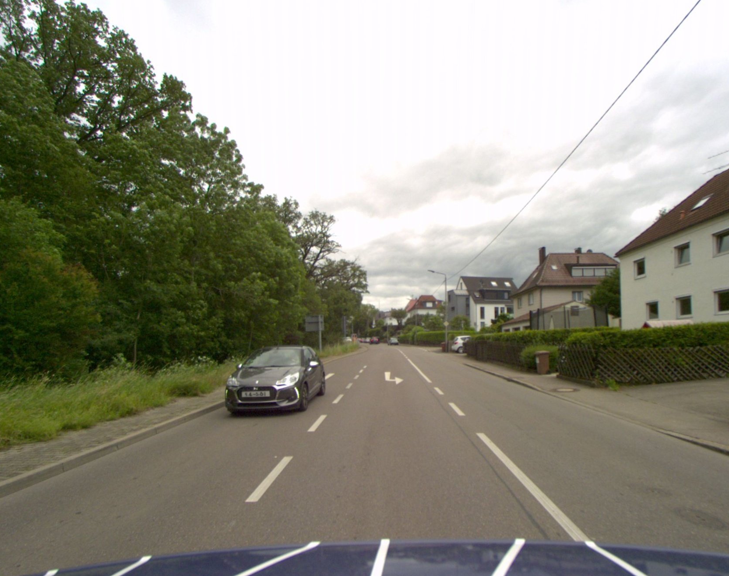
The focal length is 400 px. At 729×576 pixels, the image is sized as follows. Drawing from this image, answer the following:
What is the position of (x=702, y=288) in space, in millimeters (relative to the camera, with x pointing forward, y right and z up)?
(19535, 17229, -59)

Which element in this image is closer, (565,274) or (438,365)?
(438,365)

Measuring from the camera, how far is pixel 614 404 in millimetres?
9074

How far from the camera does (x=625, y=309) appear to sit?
25.9 m

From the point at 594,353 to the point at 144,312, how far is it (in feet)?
62.6

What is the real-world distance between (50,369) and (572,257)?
154ft

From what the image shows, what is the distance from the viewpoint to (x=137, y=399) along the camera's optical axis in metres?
9.03

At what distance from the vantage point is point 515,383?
43.6 feet

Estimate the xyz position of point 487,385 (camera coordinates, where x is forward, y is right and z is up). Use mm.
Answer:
(13250, 4261, -3394)

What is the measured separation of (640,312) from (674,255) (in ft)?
13.9

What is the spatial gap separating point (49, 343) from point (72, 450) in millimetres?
7738

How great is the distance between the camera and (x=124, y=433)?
23.3ft

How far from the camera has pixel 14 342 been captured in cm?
1098

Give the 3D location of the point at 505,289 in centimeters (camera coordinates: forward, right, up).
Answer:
(7732, 2779, -51)

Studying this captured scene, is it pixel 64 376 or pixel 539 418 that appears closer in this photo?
pixel 539 418

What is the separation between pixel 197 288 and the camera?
22.8 metres

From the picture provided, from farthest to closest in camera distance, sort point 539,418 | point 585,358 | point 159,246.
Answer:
point 159,246, point 585,358, point 539,418

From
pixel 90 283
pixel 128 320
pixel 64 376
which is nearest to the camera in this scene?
pixel 64 376

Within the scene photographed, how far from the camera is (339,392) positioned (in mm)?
12361

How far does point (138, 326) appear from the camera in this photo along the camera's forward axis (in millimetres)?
18272

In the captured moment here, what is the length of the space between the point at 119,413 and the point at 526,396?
10.0 meters

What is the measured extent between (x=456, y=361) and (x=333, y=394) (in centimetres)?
1551

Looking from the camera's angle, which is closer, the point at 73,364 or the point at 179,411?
the point at 179,411
